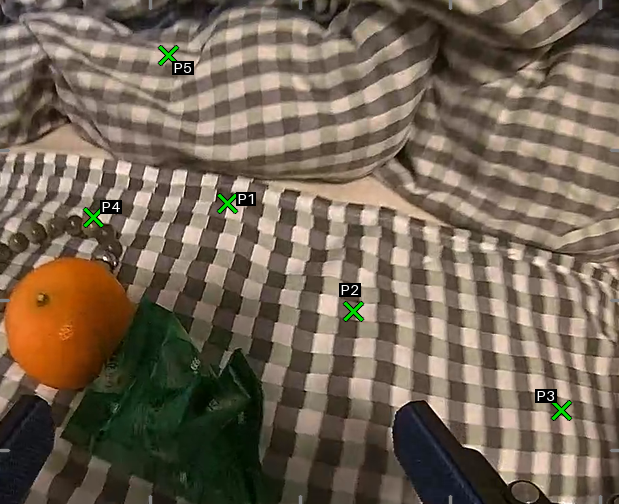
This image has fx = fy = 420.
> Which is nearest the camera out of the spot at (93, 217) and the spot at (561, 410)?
the spot at (561, 410)
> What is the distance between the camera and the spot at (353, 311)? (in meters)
around 0.199 m
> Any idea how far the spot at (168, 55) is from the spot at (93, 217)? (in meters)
around 0.112 m
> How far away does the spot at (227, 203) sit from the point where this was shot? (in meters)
around 0.229 m
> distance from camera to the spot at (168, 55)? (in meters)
around 0.230 m
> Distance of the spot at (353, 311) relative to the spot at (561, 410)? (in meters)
around 0.123 m
